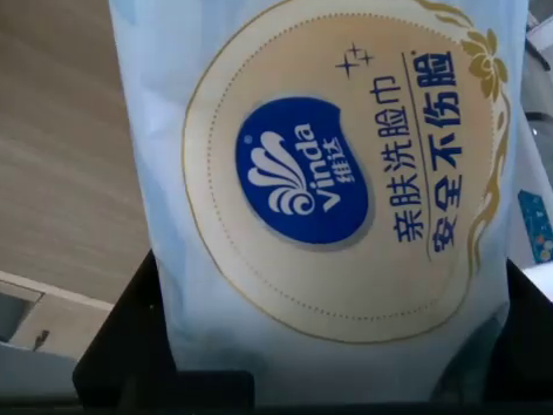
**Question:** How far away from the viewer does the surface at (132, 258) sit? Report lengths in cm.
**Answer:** About 45 cm from the camera.

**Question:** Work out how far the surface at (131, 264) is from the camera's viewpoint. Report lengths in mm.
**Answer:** Depth: 451 mm.

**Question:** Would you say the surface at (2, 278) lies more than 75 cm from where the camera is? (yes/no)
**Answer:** no

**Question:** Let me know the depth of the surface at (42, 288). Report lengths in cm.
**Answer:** I'd estimate 39 cm.

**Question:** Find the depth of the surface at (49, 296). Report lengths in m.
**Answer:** Estimated at 0.39 m.

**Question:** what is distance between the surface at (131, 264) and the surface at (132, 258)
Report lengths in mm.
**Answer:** Around 7 mm.

